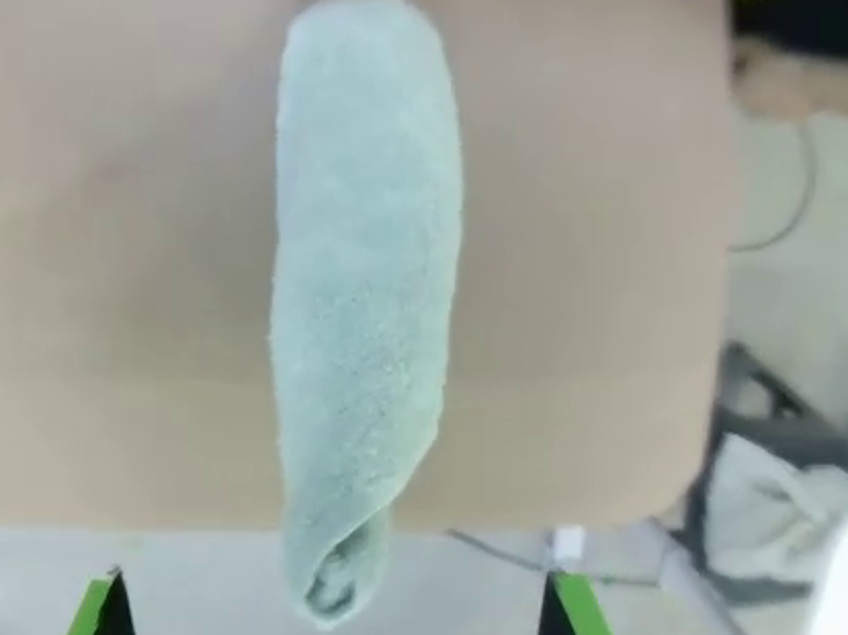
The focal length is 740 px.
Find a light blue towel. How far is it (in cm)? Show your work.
Position in the image: (367, 168)
Endpoints: (273, 307), (449, 313)
Apparent size = √((449 − 273)² + (313 − 307)²) = 176 px
Physical size ≈ 5.5 cm
Distance = focal length × physical size ÷ apparent size = 740 × 5.5 ÷ 176 = 23.1 cm
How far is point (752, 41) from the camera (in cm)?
33.6
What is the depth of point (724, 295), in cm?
35.2
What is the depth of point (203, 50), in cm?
32.4
